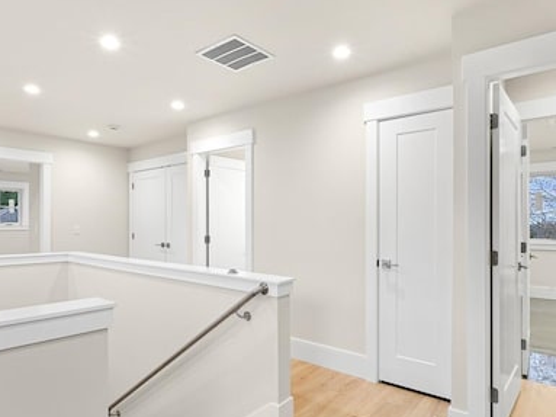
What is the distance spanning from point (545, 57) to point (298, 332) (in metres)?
2.77

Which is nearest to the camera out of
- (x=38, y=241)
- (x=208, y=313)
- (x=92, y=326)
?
(x=92, y=326)

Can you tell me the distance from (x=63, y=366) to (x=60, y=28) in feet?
6.99

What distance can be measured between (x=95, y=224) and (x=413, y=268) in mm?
4872

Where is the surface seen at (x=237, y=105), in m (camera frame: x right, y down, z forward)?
(-0.44, -1.09, 4.13)

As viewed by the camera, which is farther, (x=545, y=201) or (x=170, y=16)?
(x=545, y=201)

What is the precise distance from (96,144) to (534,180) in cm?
736

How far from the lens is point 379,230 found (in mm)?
3146

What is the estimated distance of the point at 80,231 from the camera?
225 inches

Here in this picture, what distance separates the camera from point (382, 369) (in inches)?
121

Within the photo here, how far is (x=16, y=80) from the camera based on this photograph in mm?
3378

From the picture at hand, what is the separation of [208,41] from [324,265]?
2073 millimetres

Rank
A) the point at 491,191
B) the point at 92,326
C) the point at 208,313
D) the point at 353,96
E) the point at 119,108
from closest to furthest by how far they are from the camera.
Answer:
the point at 92,326 → the point at 491,191 → the point at 208,313 → the point at 353,96 → the point at 119,108

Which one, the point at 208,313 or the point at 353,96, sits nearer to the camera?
the point at 208,313

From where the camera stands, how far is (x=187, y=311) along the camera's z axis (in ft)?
9.20

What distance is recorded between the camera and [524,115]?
323 centimetres

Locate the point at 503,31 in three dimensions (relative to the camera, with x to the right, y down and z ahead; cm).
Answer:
(122, -96, 217)

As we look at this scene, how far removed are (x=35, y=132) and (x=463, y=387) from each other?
5.79 meters

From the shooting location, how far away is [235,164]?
16.6 feet

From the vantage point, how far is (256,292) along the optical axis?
2.32m

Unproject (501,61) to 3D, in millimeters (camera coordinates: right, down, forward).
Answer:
(1197, -782, 2135)

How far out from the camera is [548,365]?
137 inches
